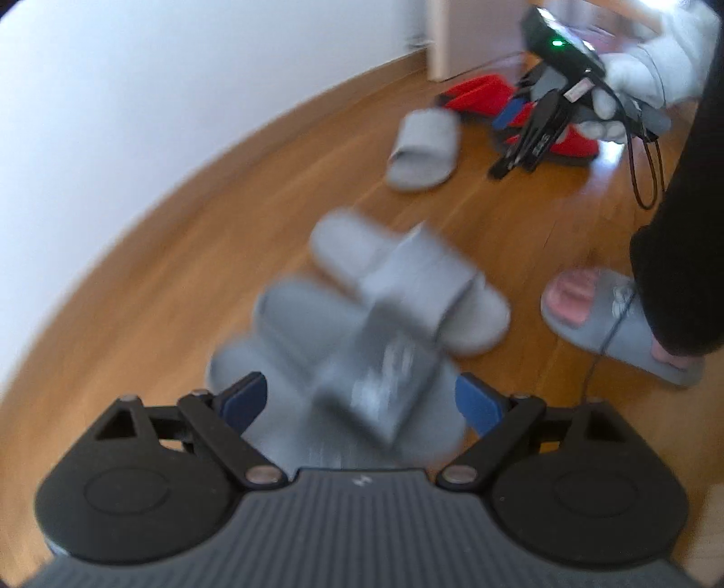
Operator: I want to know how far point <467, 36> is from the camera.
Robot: 687 millimeters
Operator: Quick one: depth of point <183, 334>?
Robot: 397 millimeters
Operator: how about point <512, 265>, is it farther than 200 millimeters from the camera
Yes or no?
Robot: yes
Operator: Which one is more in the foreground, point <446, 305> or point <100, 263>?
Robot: point <446, 305>
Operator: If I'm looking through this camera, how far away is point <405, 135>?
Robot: 489 millimeters
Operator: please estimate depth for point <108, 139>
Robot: 332 millimeters
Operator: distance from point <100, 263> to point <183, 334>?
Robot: 207 millimeters
